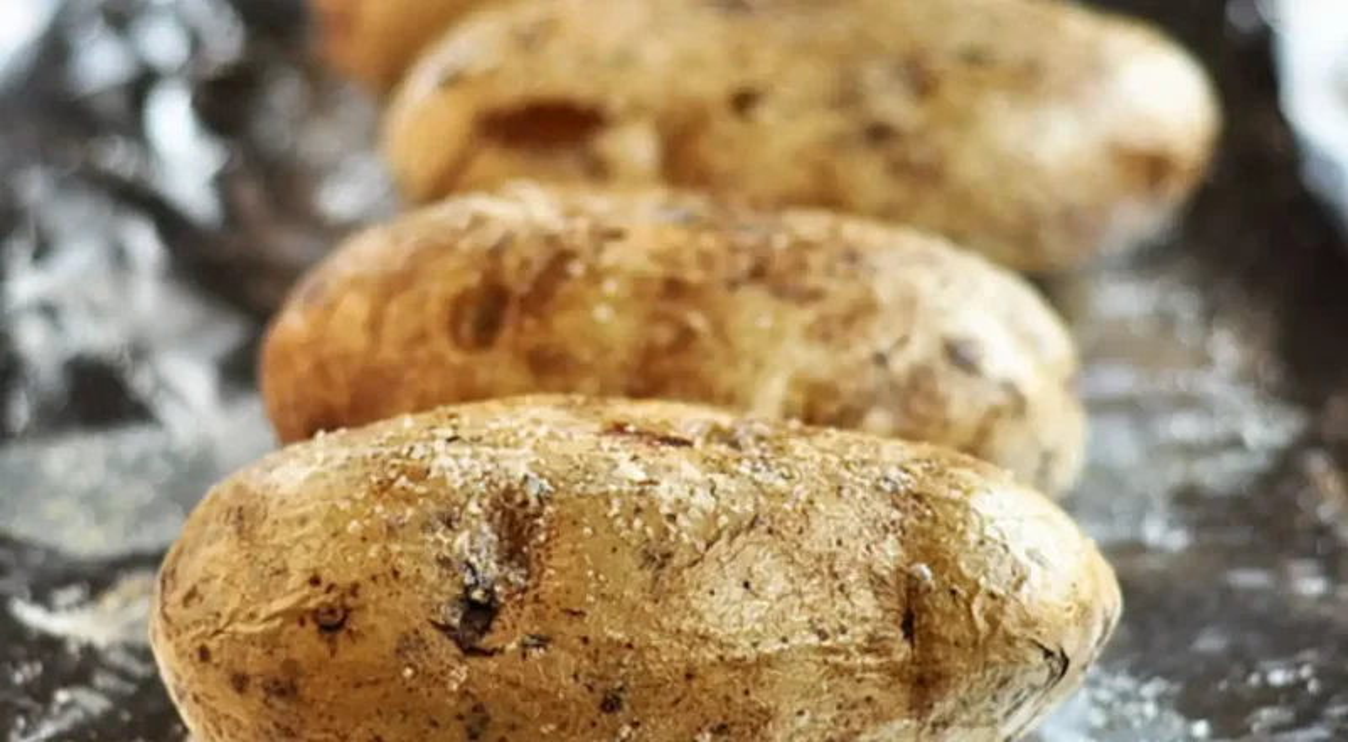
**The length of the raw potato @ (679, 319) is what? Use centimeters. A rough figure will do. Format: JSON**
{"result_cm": 12}

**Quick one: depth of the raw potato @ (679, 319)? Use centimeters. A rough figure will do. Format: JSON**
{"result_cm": 36}

